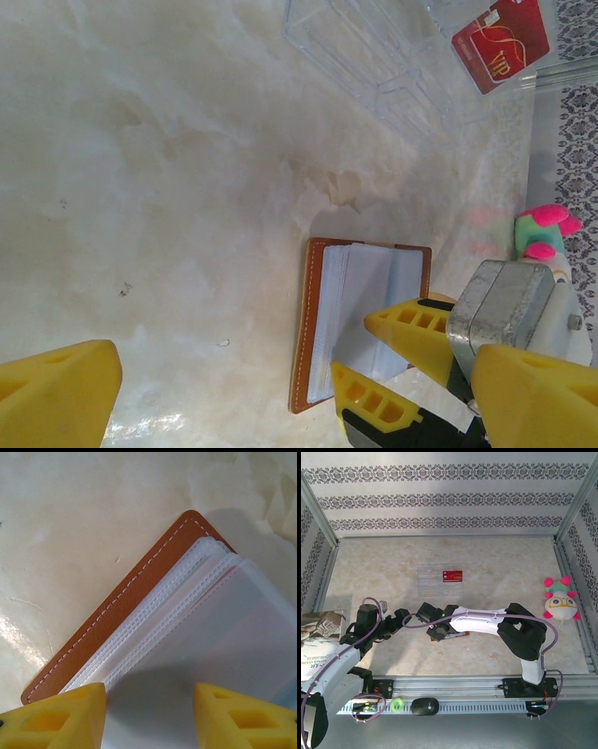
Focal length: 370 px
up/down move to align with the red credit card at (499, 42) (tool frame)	7.7cm up.
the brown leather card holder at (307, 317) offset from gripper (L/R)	0.7cm to the right.
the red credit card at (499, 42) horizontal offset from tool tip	14.9cm to the right.
